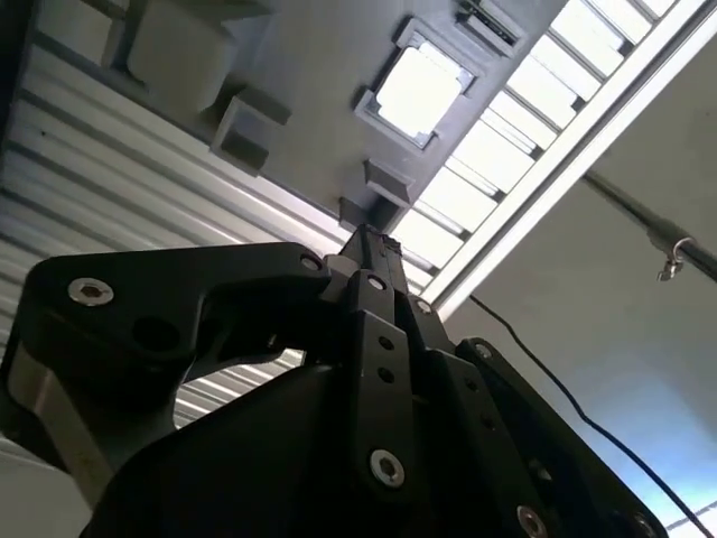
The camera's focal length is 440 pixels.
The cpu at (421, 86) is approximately 4.3 centimetres in width.
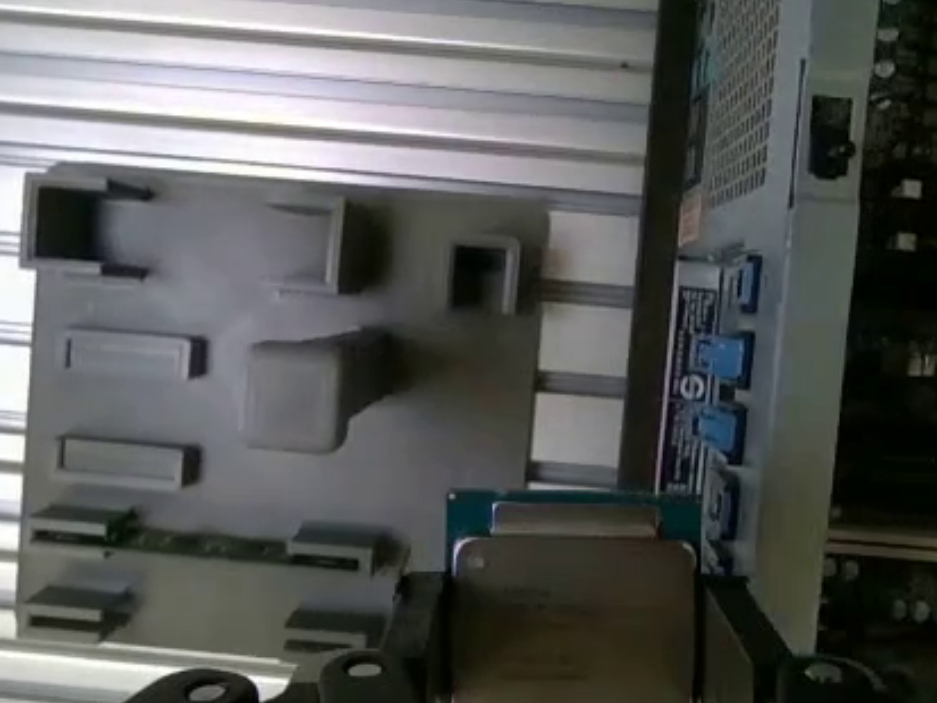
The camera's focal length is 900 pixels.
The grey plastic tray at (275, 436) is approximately 21.6 centimetres in width.
